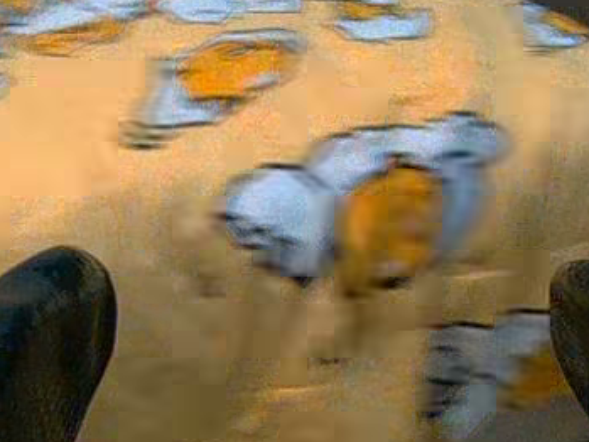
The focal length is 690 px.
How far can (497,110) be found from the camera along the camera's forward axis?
66.0 centimetres

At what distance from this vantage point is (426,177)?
61.2 centimetres

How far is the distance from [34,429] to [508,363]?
0.71 m

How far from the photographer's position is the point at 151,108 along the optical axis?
0.60 metres

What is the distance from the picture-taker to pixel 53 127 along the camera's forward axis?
1.883 feet

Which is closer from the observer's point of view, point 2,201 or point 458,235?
point 2,201

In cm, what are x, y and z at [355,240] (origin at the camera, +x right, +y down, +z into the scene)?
(5.1, 1.7, 58.1)

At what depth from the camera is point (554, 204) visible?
67.4 cm

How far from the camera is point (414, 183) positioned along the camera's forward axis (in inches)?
23.87

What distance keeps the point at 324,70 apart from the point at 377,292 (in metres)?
0.24

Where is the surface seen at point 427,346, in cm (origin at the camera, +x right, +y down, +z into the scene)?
(12.1, 11.5, 63.1)

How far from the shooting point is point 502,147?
645 mm

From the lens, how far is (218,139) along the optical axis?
0.58m

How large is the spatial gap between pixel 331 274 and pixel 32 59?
37.8 cm

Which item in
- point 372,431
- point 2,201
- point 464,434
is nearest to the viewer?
point 2,201

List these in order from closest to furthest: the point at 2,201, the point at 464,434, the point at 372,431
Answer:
the point at 2,201 < the point at 372,431 < the point at 464,434

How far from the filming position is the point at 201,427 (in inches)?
22.94

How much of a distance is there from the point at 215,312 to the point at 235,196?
0.10 metres

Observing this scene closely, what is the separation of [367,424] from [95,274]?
0.54 m

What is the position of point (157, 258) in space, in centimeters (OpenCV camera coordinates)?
(-10.7, 3.0, 53.4)

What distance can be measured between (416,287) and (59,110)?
350mm

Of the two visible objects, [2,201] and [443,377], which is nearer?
[2,201]
